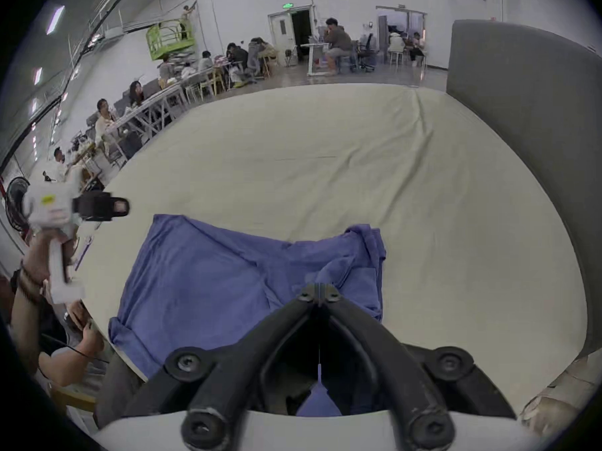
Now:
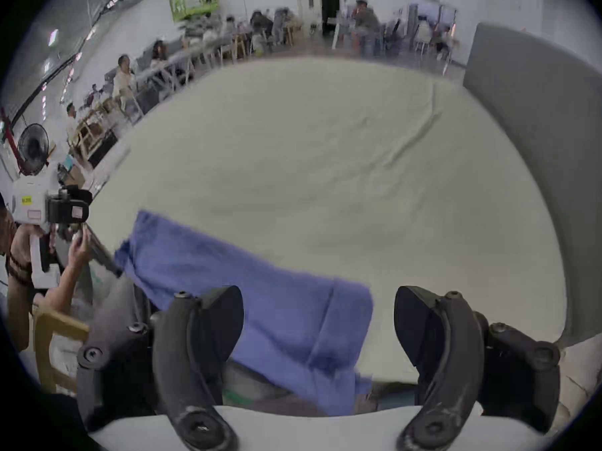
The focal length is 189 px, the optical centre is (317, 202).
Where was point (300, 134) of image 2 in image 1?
[273, 189]
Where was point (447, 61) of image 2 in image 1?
[423, 67]
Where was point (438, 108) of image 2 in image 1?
[429, 125]
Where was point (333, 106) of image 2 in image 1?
[310, 144]
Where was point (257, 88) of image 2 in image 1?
[227, 131]
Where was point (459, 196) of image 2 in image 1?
[473, 242]
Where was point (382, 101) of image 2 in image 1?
[366, 129]
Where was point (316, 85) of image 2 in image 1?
[290, 119]
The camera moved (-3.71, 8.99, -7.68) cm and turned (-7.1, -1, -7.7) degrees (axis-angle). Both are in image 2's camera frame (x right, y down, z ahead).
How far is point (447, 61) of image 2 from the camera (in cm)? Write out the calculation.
In image 1: (423, 67)
Lens distortion: too large to triangulate
Depth ≈ 406.1 cm
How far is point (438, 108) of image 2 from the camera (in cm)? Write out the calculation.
In image 1: (429, 125)
Lens distortion: too large to triangulate
Depth ≈ 59.6 cm
